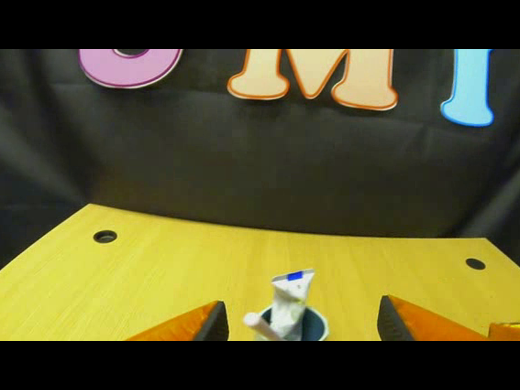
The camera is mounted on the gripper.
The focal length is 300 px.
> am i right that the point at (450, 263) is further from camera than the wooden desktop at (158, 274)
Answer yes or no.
Yes
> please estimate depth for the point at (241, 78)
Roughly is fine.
0.53 m
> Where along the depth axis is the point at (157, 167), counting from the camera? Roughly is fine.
0.63 m
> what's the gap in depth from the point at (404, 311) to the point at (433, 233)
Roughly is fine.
0.59 m
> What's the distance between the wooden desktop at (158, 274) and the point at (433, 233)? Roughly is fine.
0.70 m
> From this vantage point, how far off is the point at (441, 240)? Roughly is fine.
0.69 m
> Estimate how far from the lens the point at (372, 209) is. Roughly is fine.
0.68 m
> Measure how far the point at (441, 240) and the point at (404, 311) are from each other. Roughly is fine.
0.72 m
